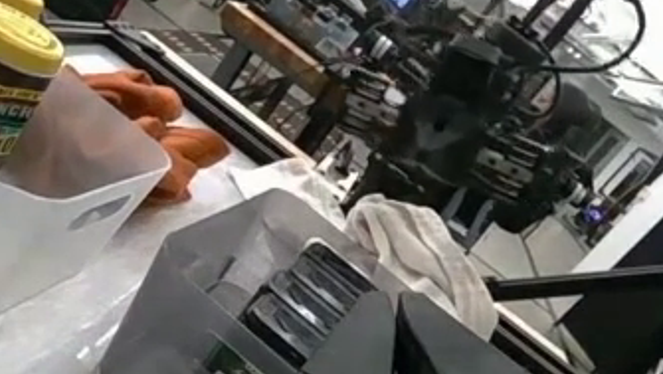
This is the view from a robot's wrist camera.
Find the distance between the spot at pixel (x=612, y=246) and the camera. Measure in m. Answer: The range from the camera to the spot at pixel (x=612, y=246) is 4.536 meters.
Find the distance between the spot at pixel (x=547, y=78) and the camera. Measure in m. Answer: The range from the camera to the spot at pixel (x=547, y=78) is 0.605 meters.
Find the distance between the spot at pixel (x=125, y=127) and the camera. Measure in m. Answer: The range from the camera to the spot at pixel (x=125, y=127) is 0.390 meters.
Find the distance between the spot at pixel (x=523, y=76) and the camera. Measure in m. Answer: The range from the camera to the spot at pixel (x=523, y=76) is 0.581 meters.
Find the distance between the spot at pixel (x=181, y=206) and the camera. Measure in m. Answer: The range from the camera to the spot at pixel (x=181, y=206) is 0.532 meters.
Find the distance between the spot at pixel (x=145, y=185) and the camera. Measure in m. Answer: The range from the camera to the spot at pixel (x=145, y=185) is 0.351 meters.
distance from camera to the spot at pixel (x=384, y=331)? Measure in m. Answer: The depth of the spot at pixel (x=384, y=331) is 0.086 meters.
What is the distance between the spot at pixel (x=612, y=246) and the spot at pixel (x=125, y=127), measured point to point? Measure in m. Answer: The segment joining the spot at pixel (x=612, y=246) and the spot at pixel (x=125, y=127) has a length of 4.686 meters.
